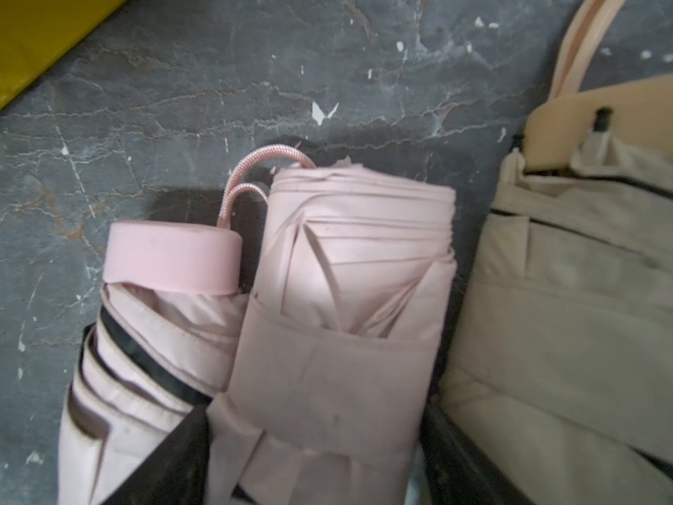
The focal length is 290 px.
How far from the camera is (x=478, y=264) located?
103 mm

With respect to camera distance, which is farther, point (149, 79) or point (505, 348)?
point (149, 79)

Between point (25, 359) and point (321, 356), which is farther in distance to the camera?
point (25, 359)

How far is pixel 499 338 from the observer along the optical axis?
3.60 inches

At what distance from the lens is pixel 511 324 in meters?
0.089

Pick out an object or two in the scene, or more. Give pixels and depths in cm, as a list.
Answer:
- inner pink umbrella [354,306]: 8.1 cm

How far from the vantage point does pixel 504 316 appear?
0.299 ft

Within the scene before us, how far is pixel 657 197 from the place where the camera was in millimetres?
75

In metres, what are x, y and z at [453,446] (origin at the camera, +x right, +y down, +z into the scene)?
(0.031, 0.049, 0.081)

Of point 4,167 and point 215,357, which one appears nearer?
point 215,357

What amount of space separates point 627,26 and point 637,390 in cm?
12.5

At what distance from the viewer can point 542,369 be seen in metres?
0.082

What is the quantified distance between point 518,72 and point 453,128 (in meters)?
0.032

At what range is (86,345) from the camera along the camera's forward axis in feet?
0.330

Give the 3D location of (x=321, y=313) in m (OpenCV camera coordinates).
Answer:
(-0.004, 0.015, 0.079)

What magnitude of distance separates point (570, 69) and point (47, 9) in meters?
0.215

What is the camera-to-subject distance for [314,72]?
0.127 metres

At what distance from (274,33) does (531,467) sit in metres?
0.171
